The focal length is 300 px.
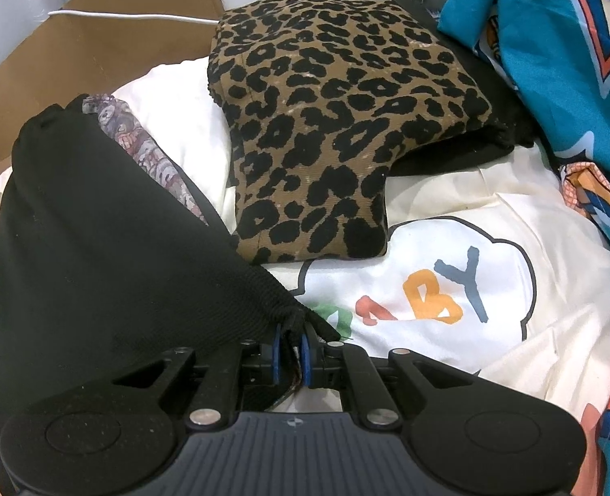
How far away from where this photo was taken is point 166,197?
0.630 feet

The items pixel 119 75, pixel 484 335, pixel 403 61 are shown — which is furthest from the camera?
pixel 119 75

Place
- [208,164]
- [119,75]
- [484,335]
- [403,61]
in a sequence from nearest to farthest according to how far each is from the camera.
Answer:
[484,335], [403,61], [208,164], [119,75]

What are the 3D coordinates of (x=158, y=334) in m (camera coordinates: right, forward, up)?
(-0.080, 0.146, -0.047)

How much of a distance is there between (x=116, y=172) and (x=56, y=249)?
8.3 cm

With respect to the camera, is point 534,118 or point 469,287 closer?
point 469,287

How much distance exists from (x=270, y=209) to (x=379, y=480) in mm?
166

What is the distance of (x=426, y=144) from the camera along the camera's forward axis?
0.572ft

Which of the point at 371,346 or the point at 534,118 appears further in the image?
the point at 534,118

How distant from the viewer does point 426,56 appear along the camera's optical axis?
0.636ft

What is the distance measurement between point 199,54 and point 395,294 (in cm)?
44.2

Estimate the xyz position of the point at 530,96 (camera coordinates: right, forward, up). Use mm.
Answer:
(203, 187, 138)

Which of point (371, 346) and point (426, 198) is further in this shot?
point (426, 198)

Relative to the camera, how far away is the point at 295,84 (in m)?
0.183

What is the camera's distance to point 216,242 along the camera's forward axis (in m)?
0.167

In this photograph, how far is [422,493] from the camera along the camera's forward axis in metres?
0.033

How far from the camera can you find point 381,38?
0.206 metres

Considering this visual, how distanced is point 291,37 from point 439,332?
23.6cm

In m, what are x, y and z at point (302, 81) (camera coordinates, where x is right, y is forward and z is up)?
(-0.001, 0.183, 0.114)

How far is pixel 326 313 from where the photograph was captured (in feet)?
0.549

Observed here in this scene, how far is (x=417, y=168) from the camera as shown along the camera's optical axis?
197mm

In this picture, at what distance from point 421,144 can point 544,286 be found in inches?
5.01

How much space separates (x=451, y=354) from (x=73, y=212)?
0.950 feet
